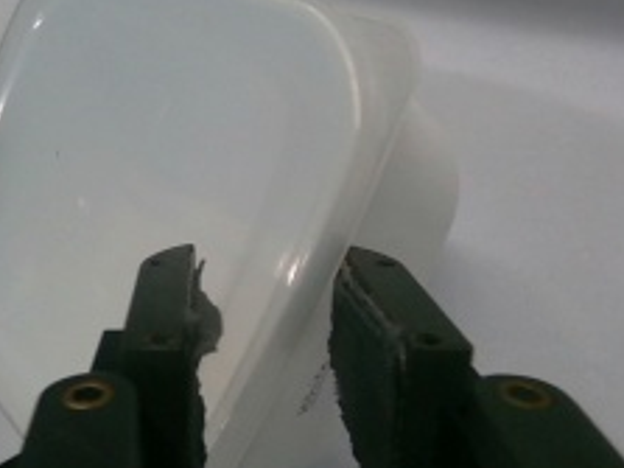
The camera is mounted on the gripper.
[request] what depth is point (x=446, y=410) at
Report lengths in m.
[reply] roughly 0.074 metres
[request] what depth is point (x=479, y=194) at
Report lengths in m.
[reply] roughly 0.193 metres
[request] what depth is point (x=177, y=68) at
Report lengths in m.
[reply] roughly 0.130 metres
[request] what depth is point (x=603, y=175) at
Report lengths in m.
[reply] roughly 0.184 metres
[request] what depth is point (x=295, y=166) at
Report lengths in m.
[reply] roughly 0.100 metres
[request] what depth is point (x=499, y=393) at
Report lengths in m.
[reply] roughly 0.073 metres
